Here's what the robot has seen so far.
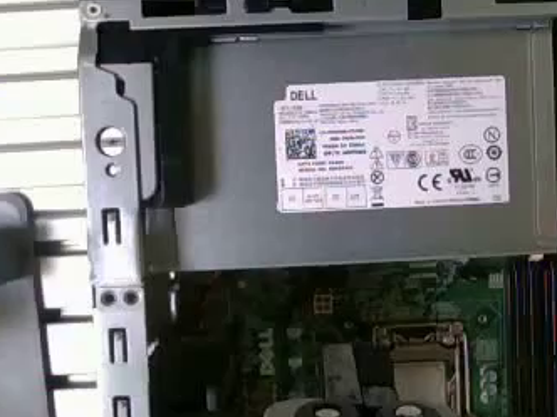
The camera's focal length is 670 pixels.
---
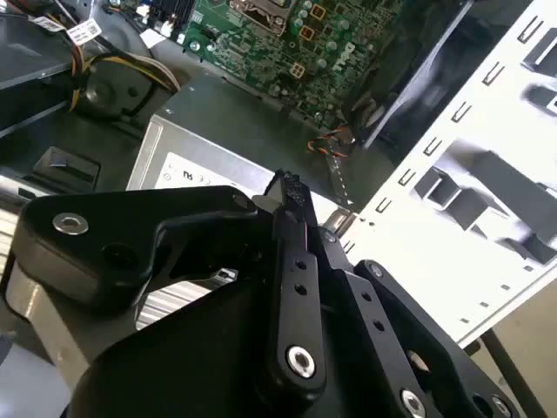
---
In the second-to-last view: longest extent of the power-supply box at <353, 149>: 120 mm
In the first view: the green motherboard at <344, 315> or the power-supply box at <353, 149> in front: The power-supply box
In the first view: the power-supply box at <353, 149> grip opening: 78 mm
